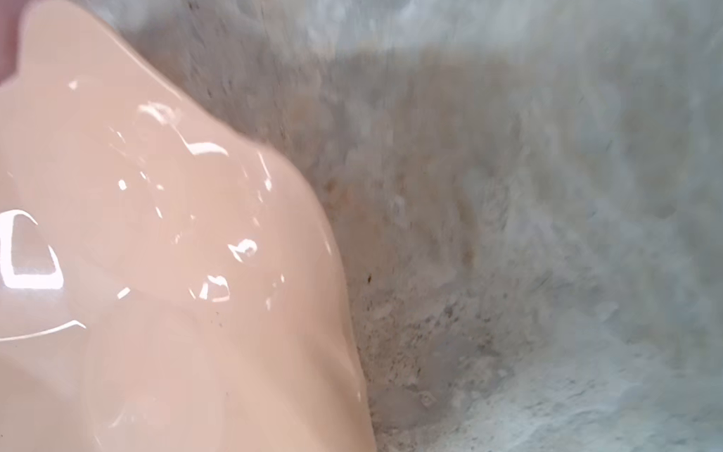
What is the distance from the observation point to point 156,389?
0.19 meters

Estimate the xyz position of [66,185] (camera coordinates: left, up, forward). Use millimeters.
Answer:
(114, 14, 175)

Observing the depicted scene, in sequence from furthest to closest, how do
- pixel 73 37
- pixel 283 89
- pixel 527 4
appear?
pixel 283 89 > pixel 527 4 > pixel 73 37

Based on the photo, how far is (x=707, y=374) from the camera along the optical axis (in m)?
0.14

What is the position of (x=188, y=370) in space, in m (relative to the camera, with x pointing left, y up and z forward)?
(0.072, -0.056, 0.188)

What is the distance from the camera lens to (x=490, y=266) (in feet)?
0.53

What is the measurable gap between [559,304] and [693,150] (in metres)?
0.06

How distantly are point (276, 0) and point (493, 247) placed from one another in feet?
0.40

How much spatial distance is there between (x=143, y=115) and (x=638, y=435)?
177mm

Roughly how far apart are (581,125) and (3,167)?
0.21 meters

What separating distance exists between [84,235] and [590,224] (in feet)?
0.61

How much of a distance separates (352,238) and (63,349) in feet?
0.48

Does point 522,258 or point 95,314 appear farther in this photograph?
point 95,314

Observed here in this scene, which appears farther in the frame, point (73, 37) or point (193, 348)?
point (193, 348)

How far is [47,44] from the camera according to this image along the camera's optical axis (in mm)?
144

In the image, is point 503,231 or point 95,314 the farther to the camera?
point 95,314

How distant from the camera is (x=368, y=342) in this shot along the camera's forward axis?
17.2 centimetres

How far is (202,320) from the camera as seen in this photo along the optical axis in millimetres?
183

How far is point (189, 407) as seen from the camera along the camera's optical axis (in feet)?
0.62

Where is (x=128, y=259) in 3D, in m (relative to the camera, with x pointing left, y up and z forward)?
(0.095, -0.013, 0.185)

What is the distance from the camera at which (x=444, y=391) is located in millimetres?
164

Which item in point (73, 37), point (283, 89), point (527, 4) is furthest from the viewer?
point (283, 89)

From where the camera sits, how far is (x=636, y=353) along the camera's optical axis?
0.483ft
